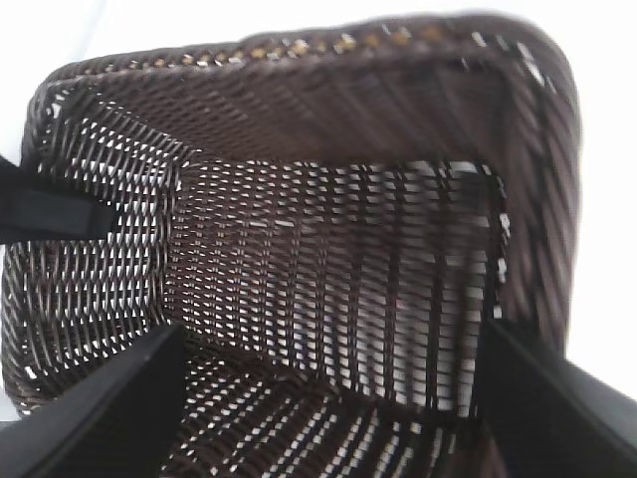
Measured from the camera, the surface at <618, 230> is 29.2 centimeters away.
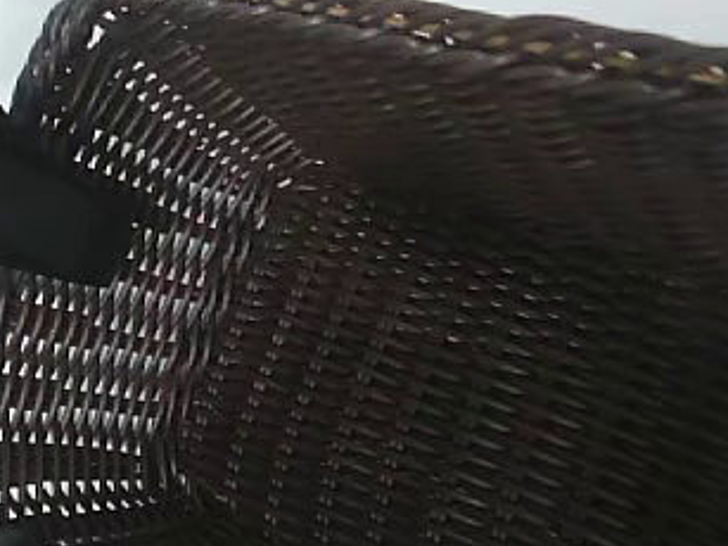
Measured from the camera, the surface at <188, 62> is 36.9 centimeters away.
